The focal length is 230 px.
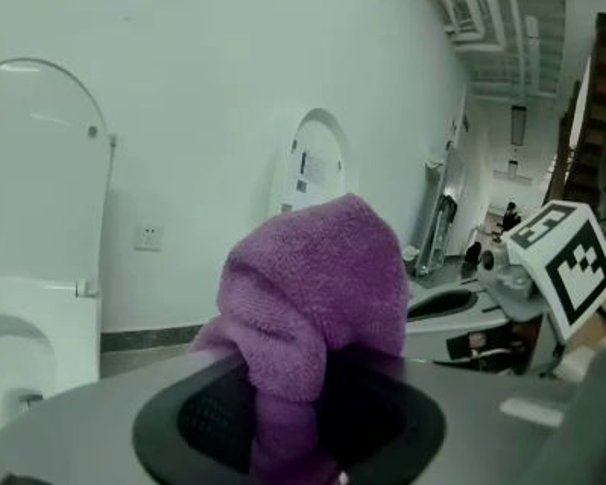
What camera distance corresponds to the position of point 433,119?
1616mm

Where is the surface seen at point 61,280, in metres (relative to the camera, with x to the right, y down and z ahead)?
(-0.433, 0.078, 0.283)

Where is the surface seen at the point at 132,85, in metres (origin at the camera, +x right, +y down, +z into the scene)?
(-0.438, -0.413, 0.426)

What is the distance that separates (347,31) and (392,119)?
57.2 centimetres

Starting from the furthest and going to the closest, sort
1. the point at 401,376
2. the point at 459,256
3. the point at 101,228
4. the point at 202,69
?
the point at 459,256 → the point at 202,69 → the point at 101,228 → the point at 401,376

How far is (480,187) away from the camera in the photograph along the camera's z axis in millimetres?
3626

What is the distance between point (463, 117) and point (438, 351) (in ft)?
9.858

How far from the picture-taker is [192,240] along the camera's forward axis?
0.698 meters

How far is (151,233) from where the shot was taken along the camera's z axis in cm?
59.8

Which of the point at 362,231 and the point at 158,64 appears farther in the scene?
the point at 158,64

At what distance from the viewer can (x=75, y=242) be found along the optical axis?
28.9 centimetres

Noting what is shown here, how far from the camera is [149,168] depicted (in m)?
0.536

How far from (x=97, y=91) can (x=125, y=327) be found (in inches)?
28.89

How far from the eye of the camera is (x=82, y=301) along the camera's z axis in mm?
293

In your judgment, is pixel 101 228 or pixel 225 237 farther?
pixel 225 237

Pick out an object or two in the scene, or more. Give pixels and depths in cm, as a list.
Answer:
- cloth (312, 297): 9.1 cm

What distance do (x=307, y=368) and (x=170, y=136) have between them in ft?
2.262

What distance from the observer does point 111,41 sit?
33.9 cm
